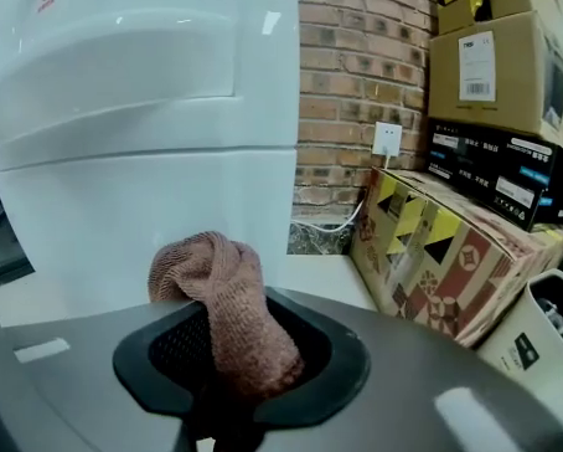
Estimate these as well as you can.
Prompt: Give me the range from the camera to point (295, 272).
Options: 35.0 inches | 22.2 inches
Response: 22.2 inches

Prompt: Which lies at a shorter distance from the camera: point (382, 206) or point (342, 261)?
Options: point (342, 261) | point (382, 206)
Response: point (382, 206)

Prompt: Distance of point (378, 49) relative to point (299, 160)?
Options: 24.6 inches | 14.8 inches
Response: 14.8 inches

Prompt: How far does the camera sit from point (190, 261)?
Options: 2.0 inches | 1.1 inches | 0.6 inches | 3.7 inches
Response: 3.7 inches

Prompt: What's the z-distance of point (378, 49) from the camera?
Options: 13.6 inches | 3.1 inches | 6.5 inches
Response: 13.6 inches

Prompt: how far away is point (365, 90) from the camera in this shot
Options: 6.0 inches | 15.8 inches | 9.8 inches
Response: 15.8 inches

